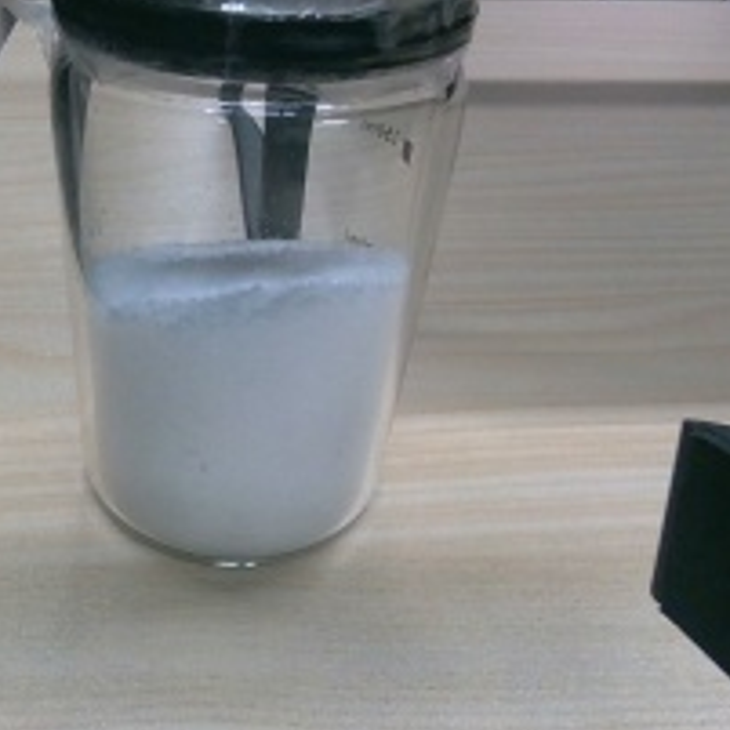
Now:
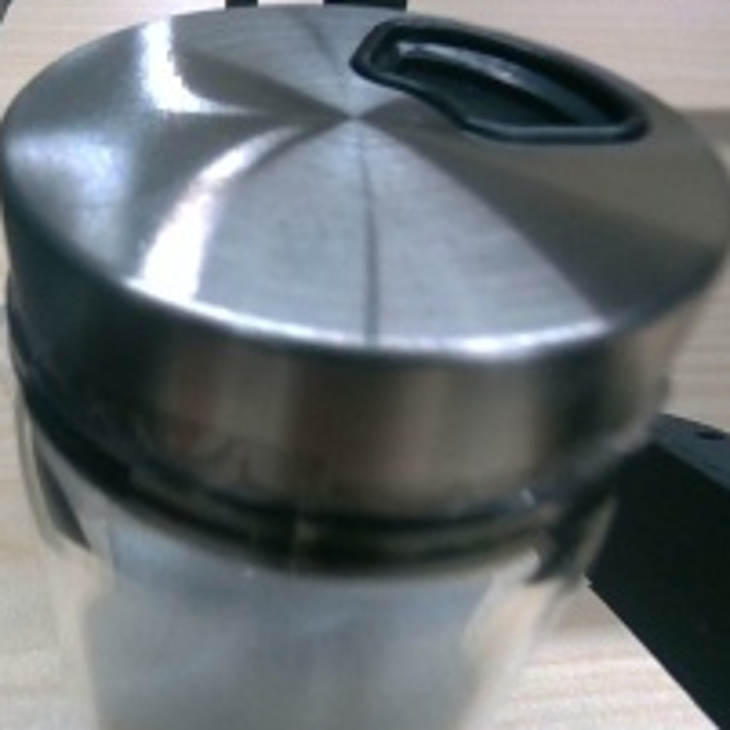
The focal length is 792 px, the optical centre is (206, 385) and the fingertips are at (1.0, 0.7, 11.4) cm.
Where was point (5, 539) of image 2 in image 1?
[11, 347]
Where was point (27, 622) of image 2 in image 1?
[37, 402]
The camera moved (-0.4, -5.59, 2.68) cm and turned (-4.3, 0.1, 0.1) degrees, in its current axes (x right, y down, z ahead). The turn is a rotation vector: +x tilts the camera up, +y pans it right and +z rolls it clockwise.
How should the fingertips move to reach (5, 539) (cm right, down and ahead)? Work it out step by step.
In image 1: (11, 347)
Lens distortion: small
Corrected for the turn = (11, 347) rotated by (4.3, -0.1, -0.1) degrees = (8, 287)
Disparity in y = 287 - 539 = -252 px
Pixels from centre = 287 - 385 = -98 px
Depth = (focal length × move down - pixels from centre × move ahead) / disparity = (792 × (-5.59) - (-98) × 2.68) / (-252) = (-4427.28 - (-262.64)) / (-252) = -4164.64 / (-252) = 16.5 cm
Right of the camera = (x - centre x) × depth / focal length = (5 - 206) × 16.5 / 792 = -4.2 cm
Down from the camera = (y - centre y) × depth / focal length = (539 - 385) × 16.5 / 792 = 3.2 cm
From the fingertips = (right, down, depth) - fingertips = (-4.2, 3.2, 16.5) - (1.0, 0.7, 11.4) = (-5.2, 2.5, 5.1) cm
Would the fingertips close on that exact spot? no
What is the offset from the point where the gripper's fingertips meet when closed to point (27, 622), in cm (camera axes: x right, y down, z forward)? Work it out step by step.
In image 1: (37, 402)
Lens distortion: small
Corrected for the turn = (37, 402) rotated by (4.3, -0.1, -0.1) degrees = (35, 343)
Disparity in y = 343 - 622 = -279 px
Pixels from centre = 343 - 385 = -42 px
Depth = (focal length × move down - pixels from centre × move ahead) / disparity = (792 × (-5.59) - (-42) × 2.68) / (-279) = (-4427.28 - (-112.56)) / (-279) = -4314.72 / (-279) = 15.5 cm
Right of the camera = (x - centre x) × depth / focal length = (27 - 206) × 15.5 / 792 = -3.5 cm
Down from the camera = (y - centre y) × depth / focal length = (622 - 385) × 15.5 / 792 = 4.6 cm
From the fingertips = (right, down, depth) - fingertips = (-3.5, 4.6, 15.5) - (1.0, 0.7, 11.4) = (-4.5, 3.9, 4.1) cm
Would the fingertips close on that exact spot? no
